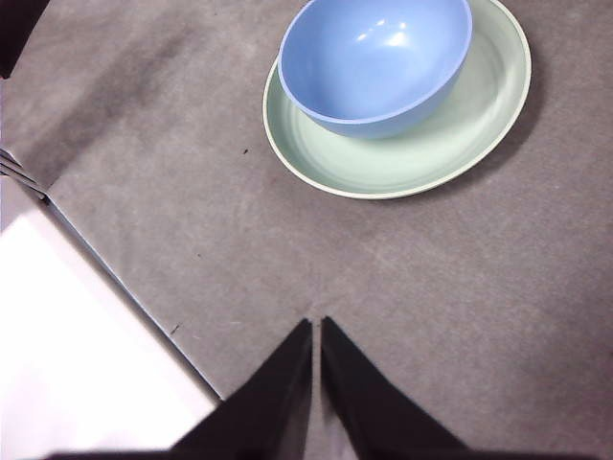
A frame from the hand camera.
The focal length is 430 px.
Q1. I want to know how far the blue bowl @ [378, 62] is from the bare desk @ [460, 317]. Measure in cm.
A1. Around 21.2 centimetres, point to point.

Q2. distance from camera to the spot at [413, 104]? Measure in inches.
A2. It's roughly 10.8 inches from the lens.

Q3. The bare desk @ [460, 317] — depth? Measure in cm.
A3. Roughly 27.4 centimetres from the viewpoint.

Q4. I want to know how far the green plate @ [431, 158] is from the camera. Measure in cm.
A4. The green plate @ [431, 158] sits about 31.4 centimetres away.

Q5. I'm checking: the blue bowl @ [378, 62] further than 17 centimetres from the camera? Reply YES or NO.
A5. YES

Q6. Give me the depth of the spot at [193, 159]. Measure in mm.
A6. The depth is 391 millimetres.

